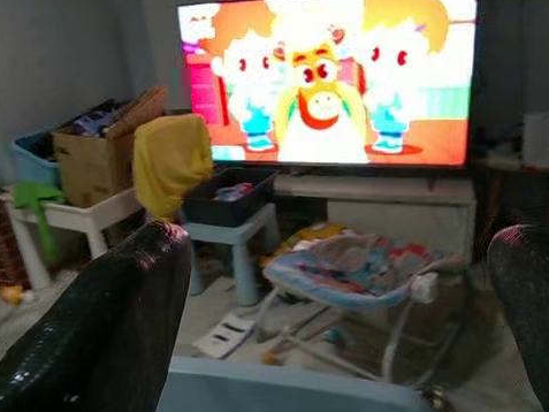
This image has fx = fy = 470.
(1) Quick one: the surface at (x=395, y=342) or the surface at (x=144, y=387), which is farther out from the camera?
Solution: The surface at (x=395, y=342)
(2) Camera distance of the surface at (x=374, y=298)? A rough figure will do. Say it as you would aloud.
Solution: Forty inches
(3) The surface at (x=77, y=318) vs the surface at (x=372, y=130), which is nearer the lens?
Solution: The surface at (x=77, y=318)
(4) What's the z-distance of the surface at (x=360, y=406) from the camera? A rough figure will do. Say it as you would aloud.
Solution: Sixteen inches
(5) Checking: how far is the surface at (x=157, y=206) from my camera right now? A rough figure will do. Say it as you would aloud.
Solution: Fifty-nine inches
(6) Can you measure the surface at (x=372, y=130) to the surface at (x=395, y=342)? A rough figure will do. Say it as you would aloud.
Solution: Thirty-six inches
